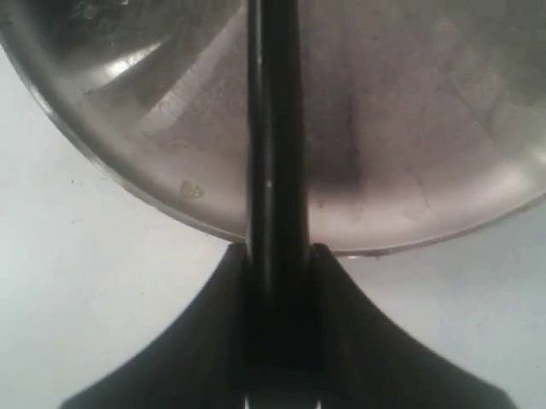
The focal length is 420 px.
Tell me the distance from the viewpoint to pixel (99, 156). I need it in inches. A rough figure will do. Approximately 6 in.
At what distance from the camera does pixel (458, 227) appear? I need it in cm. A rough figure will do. Pixel (458, 227) sits about 16 cm away.
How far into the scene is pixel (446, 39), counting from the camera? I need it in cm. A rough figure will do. Depth: 15 cm.
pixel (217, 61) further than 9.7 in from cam nope
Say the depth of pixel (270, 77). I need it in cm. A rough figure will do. Approximately 11 cm.
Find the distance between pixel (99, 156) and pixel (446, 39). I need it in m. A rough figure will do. 0.14 m
